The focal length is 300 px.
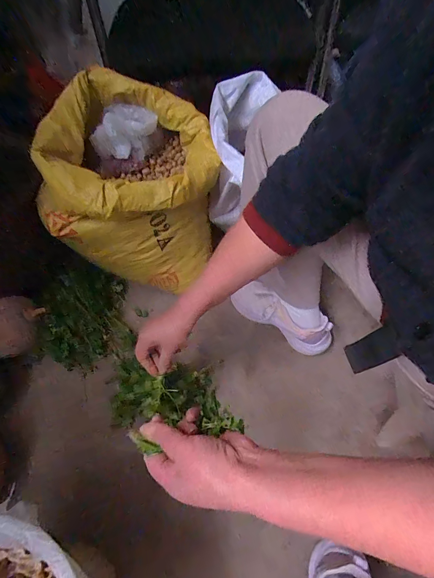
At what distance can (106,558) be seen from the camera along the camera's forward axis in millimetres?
494

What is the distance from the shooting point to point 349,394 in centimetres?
65.2

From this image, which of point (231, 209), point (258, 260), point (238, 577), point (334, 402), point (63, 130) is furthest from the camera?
point (231, 209)

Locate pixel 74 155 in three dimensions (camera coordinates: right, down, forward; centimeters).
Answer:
(-29.7, -27.7, 62.1)

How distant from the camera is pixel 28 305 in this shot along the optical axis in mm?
644

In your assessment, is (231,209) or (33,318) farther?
(231,209)

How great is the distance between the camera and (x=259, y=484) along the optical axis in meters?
0.241

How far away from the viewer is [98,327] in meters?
0.703

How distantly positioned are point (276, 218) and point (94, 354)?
0.529 m

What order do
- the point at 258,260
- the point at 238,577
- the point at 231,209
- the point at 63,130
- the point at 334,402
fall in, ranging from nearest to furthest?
1. the point at 258,260
2. the point at 238,577
3. the point at 63,130
4. the point at 334,402
5. the point at 231,209

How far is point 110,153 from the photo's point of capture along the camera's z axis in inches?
26.87

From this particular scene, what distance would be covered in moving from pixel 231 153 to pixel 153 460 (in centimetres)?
52.3

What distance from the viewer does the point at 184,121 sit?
63.1cm

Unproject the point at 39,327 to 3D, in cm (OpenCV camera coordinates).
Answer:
(-38.3, 8.2, 64.3)

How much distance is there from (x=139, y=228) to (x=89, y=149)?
224 mm

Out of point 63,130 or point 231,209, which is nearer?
point 63,130

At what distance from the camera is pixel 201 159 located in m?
0.586

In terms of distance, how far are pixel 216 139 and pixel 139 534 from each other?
75.4 centimetres

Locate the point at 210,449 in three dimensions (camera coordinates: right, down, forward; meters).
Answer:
(-0.006, 0.144, 0.268)

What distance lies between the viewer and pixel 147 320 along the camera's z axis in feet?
2.474

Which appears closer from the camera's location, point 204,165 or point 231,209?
point 204,165

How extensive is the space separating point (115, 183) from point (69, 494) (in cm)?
57.6

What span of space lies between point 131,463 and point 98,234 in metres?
0.472
